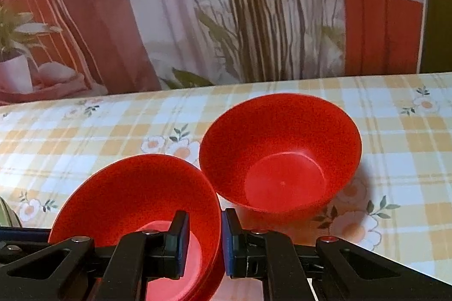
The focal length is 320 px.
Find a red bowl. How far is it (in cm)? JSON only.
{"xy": [279, 154], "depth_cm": 28.3}
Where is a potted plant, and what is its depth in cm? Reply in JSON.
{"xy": [1, 37], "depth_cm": 51.2}
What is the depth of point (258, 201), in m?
0.26
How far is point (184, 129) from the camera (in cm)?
35.2
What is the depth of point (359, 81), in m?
0.35
